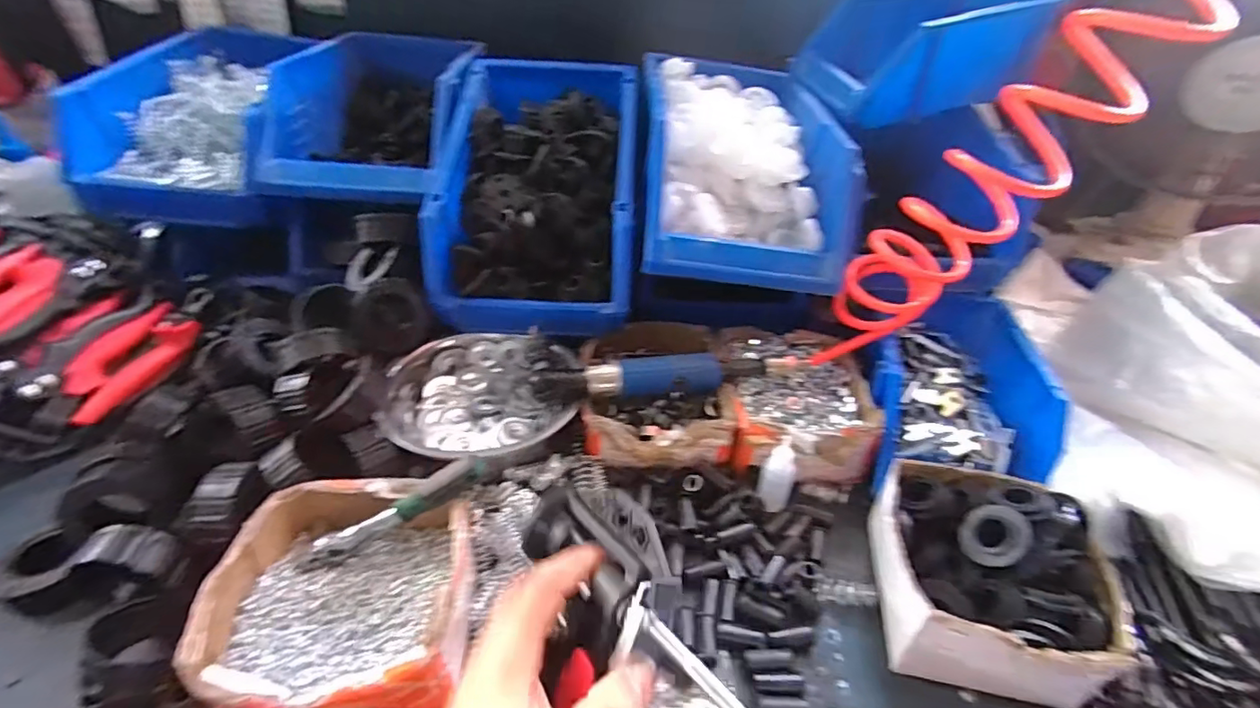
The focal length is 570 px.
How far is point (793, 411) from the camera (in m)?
0.538
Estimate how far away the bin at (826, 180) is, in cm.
63.5
